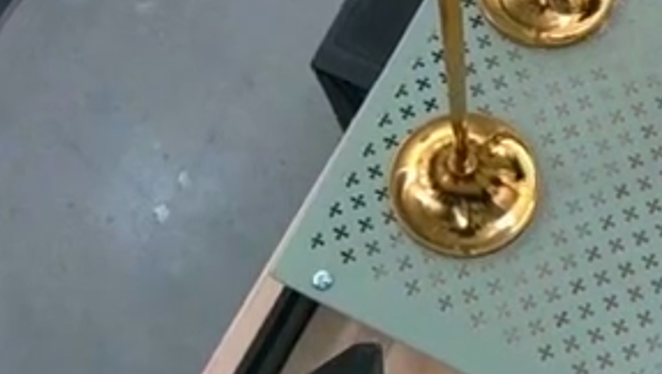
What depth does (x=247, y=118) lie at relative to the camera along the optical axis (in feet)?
4.769

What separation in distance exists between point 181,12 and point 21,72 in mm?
327

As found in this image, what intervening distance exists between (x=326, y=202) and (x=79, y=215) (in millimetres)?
1207

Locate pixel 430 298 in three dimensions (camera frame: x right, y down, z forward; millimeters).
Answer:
(44, 49, 323)

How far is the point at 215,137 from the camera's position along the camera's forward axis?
1.456 metres

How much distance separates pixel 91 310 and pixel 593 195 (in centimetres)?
122.3

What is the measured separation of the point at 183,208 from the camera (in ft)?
4.672

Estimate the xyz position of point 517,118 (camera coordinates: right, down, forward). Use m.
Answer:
(0.087, -0.032, 0.342)

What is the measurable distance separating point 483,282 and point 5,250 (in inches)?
52.26

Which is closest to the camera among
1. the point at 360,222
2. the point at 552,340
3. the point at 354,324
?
the point at 552,340

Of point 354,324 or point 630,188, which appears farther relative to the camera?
point 354,324

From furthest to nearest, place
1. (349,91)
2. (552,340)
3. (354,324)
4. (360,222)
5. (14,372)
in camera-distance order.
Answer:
(14,372), (349,91), (354,324), (360,222), (552,340)

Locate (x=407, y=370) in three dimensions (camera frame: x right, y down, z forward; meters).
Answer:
(0.047, 0.112, 0.448)

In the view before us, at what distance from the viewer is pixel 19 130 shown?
1.551 metres

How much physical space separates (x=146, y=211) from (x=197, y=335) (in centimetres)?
25.3

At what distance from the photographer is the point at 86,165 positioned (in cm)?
149.6

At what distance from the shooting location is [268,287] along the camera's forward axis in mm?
471

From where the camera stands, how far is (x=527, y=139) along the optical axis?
33.8cm

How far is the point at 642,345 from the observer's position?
29.7 cm

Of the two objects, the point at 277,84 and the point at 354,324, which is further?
the point at 277,84

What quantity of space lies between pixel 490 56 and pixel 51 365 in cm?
123.0

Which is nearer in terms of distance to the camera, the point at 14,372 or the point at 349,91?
the point at 349,91

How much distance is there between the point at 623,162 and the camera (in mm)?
325
